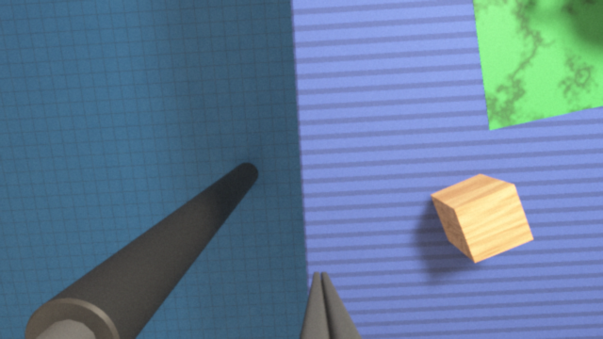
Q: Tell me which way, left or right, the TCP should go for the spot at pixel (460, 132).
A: right
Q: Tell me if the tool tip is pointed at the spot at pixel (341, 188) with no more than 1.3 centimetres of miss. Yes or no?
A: no
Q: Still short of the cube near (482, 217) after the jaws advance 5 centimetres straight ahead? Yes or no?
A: yes
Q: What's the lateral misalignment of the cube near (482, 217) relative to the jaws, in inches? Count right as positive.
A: 5.2
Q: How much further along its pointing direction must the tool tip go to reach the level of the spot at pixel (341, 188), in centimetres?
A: 14.3
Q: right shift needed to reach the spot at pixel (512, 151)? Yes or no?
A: yes
